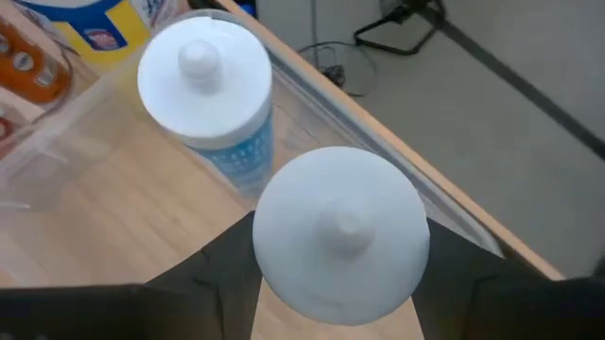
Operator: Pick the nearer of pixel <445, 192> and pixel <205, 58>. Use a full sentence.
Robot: Between pixel <445, 192> and pixel <205, 58>, the one closer to the camera is pixel <205, 58>.
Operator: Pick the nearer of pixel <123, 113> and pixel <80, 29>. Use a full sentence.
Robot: Between pixel <123, 113> and pixel <80, 29>, the one closer to the camera is pixel <80, 29>.
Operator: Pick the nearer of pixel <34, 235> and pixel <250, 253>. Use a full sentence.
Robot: Between pixel <34, 235> and pixel <250, 253>, the one closer to the camera is pixel <250, 253>.
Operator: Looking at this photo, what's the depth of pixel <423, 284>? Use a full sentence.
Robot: Looking through the camera, pixel <423, 284> is about 8.2 cm away.
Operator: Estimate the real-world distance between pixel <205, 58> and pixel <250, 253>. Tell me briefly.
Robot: Straight-line distance, pixel <205, 58> to pixel <250, 253>: 6.5 cm.
